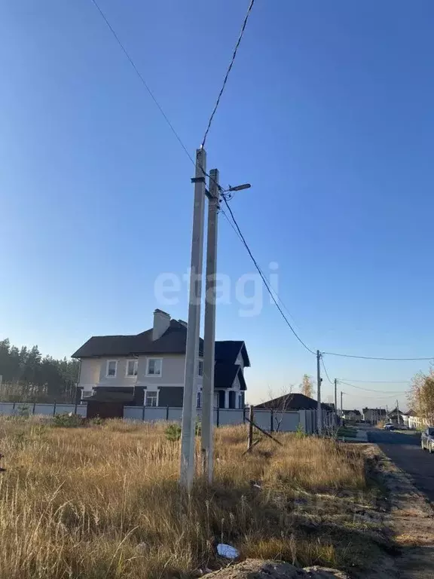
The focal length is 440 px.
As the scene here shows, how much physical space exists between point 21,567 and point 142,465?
13.4ft

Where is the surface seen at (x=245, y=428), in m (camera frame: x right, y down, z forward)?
(1.38, 6.78, 21.64)

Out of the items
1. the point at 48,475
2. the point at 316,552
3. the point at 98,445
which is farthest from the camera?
the point at 98,445

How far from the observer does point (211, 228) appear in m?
9.04

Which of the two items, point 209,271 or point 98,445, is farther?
point 98,445

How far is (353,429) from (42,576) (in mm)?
57799

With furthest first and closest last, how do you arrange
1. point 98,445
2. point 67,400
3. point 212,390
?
1. point 67,400
2. point 98,445
3. point 212,390

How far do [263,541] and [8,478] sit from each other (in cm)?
394

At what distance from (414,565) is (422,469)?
44.2 feet

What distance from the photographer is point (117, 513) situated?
514 centimetres

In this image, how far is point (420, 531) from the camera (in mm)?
6914

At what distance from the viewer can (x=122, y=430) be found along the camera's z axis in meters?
20.6

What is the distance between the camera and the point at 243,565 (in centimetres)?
382

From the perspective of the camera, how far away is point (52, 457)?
8.93 m

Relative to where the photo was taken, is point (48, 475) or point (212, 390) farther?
point (212, 390)

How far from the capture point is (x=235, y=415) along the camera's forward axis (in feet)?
97.5

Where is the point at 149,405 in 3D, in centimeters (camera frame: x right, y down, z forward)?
(-528, 912, 3478)

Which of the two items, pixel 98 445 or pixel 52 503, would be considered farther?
pixel 98 445

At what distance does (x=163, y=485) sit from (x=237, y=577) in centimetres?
317

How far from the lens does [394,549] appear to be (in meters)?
5.73

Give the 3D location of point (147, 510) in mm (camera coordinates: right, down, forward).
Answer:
(-819, 2599, 5219)

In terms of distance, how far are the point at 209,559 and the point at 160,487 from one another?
1.99 meters

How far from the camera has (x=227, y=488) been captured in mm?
7332
